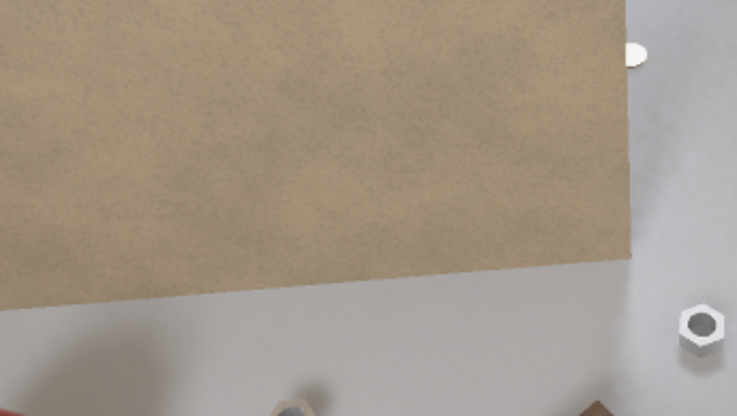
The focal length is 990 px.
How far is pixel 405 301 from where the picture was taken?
1.584 feet

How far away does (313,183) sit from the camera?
1.450 feet

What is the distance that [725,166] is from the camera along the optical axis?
492mm

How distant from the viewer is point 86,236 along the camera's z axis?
18.98 inches

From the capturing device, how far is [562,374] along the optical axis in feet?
1.441

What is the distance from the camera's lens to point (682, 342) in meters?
0.430

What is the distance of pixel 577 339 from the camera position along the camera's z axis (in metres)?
0.448
